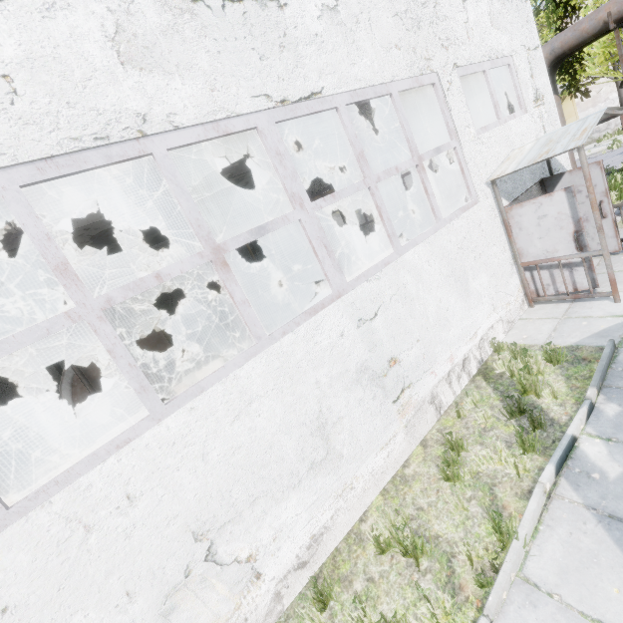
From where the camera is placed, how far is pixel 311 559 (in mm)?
3881

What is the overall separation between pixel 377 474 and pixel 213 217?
19.3m

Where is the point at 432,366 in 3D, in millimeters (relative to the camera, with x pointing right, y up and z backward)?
(2008, -919, -5322)

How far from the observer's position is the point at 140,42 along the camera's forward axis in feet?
10.3

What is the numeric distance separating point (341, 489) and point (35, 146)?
485 centimetres

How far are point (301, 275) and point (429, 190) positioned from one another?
11.1 meters

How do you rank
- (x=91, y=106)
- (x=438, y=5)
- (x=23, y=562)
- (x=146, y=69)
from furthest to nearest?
(x=438, y=5)
(x=146, y=69)
(x=91, y=106)
(x=23, y=562)

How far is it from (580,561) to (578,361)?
3228 mm

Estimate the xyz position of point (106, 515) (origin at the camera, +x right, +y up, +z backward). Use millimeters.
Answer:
(-1807, -1799, -2785)

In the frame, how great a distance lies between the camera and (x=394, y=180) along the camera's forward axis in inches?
524

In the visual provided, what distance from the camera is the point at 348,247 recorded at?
1507cm

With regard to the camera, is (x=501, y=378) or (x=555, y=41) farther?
(x=555, y=41)

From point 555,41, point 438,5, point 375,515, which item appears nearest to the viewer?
point 375,515

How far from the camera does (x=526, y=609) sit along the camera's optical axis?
273 cm

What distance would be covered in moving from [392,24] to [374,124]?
315 inches

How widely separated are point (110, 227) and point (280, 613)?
42.2 feet

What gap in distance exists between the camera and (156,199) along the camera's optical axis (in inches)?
452

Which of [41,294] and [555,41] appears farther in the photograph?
[41,294]

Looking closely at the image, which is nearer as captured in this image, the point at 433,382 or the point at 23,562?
the point at 23,562

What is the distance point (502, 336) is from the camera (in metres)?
6.61

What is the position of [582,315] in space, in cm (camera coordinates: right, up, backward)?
(519, -8, -614)

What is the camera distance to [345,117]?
15.1ft

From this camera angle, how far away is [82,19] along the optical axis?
2893 mm
